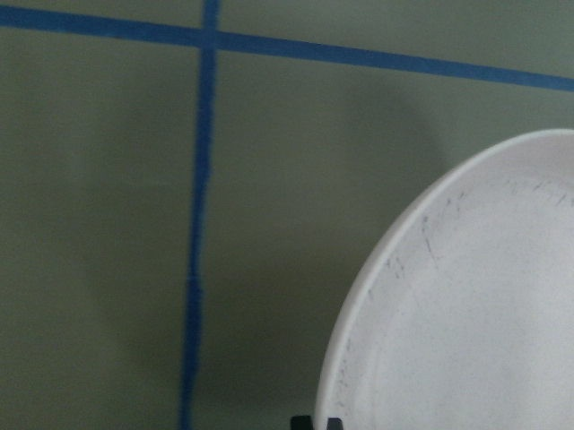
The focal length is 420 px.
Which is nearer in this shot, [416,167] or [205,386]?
[205,386]

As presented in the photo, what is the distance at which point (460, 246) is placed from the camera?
0.192 m

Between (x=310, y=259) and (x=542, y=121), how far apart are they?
8.22 inches

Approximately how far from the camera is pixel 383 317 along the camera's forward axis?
177 mm

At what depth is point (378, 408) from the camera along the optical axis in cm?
17.7

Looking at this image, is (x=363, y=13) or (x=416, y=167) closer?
(x=363, y=13)

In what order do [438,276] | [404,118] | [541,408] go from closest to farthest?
[438,276] → [541,408] → [404,118]

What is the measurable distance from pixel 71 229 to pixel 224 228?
8.1cm

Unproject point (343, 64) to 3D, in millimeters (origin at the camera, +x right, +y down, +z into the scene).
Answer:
(35, -94, 255)

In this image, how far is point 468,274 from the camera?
0.646 ft

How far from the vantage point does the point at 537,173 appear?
0.195m

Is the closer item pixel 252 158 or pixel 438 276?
pixel 438 276

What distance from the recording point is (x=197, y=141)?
234 mm

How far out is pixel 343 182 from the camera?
265 millimetres

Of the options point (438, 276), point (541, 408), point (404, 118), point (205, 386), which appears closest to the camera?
point (438, 276)

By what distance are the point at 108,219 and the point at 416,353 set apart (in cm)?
16.9

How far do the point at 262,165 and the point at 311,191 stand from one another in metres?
0.035

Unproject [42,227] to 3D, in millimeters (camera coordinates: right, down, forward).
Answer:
(-126, 5, 214)

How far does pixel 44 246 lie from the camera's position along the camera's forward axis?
21.6cm

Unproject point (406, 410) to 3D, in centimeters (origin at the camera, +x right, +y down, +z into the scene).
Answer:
(5.3, 8.6, 18.6)

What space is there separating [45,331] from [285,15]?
0.721 feet

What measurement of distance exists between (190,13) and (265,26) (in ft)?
0.138

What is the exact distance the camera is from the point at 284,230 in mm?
256
